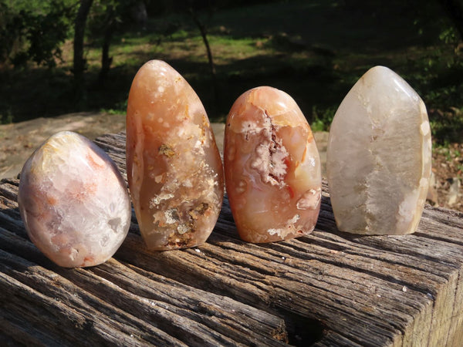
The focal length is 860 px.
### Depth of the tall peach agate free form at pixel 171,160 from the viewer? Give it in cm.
approximately 51.5 cm

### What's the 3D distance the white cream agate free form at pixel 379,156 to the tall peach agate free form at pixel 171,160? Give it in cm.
approximately 12.7 cm

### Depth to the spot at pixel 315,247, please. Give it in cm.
approximately 53.8 cm

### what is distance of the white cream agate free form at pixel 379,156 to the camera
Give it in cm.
approximately 52.7 cm

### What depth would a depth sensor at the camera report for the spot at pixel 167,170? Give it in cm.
approximately 51.7 cm

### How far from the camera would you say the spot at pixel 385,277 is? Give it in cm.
approximately 50.3 cm

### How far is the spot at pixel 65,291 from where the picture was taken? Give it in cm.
approximately 51.0 cm

